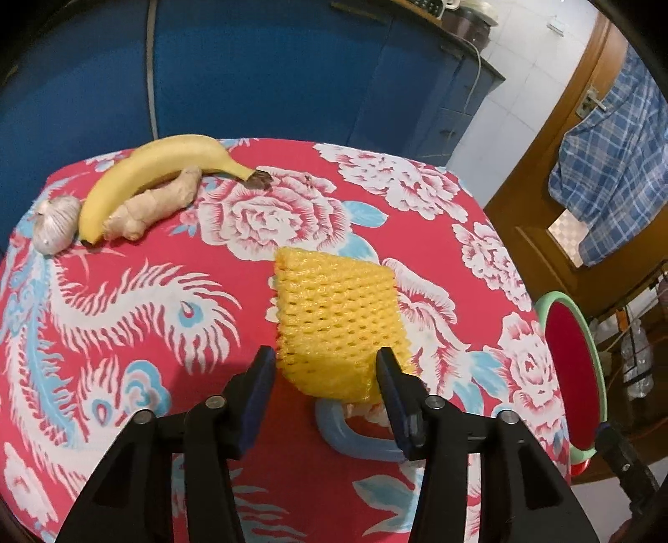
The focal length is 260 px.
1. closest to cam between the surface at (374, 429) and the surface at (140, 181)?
the surface at (374, 429)
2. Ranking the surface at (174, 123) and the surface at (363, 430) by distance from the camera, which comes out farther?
the surface at (174, 123)
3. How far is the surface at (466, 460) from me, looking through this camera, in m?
approx. 0.049m
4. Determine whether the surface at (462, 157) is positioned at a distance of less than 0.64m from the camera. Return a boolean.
false
